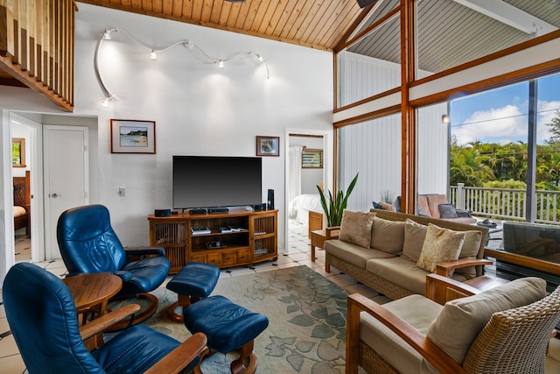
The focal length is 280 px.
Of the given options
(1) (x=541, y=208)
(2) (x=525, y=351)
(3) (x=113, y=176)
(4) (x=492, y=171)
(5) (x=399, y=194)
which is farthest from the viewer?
(5) (x=399, y=194)

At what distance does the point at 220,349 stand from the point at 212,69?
12.8 feet

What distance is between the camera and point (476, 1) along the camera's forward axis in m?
3.40

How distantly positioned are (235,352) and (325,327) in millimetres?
810

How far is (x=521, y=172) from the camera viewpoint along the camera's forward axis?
9.41 feet

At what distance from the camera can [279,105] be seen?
15.8ft

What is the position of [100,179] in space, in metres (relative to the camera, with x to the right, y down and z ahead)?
(-2.46, -0.10, 3.84)

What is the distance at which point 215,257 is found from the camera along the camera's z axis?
3.90 meters

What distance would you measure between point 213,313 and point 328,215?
2977mm

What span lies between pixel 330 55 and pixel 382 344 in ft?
16.2

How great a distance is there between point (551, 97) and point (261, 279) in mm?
3557

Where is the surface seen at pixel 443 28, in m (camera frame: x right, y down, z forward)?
(2.12, -2.06, 3.66)

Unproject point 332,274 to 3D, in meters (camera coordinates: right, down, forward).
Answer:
(0.70, 1.18, 3.79)

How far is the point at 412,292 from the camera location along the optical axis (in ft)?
8.41

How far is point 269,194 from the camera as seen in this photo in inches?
173

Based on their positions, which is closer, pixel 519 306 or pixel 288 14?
pixel 519 306

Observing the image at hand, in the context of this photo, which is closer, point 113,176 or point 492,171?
point 492,171

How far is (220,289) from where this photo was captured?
331cm

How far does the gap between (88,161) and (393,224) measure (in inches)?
181

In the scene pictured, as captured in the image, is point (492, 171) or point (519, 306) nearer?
point (519, 306)

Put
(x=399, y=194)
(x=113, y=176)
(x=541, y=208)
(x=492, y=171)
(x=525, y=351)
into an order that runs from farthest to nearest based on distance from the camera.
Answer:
(x=399, y=194) > (x=113, y=176) > (x=492, y=171) > (x=541, y=208) > (x=525, y=351)

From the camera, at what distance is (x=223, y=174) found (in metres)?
4.14

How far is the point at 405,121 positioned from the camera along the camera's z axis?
150 inches
